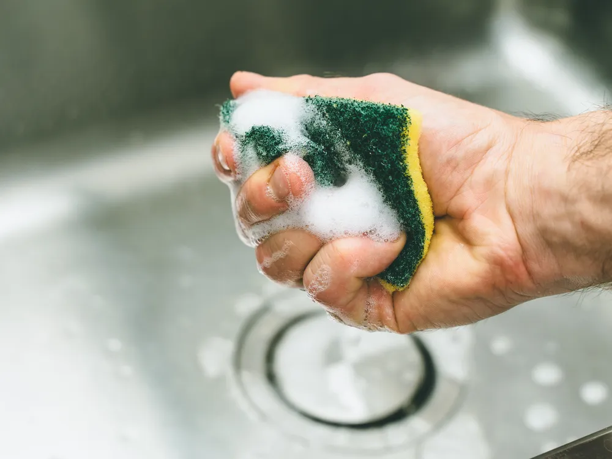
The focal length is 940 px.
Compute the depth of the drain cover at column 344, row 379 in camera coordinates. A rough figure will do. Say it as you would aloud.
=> Forty-four centimetres
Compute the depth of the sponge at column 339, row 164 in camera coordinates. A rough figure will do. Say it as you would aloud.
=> Thirty-six centimetres
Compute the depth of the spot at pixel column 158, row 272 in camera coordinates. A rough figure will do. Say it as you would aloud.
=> Forty-nine centimetres
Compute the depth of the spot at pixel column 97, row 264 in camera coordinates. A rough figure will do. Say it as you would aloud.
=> Forty-nine centimetres
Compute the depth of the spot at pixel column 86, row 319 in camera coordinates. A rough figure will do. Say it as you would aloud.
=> Forty-six centimetres
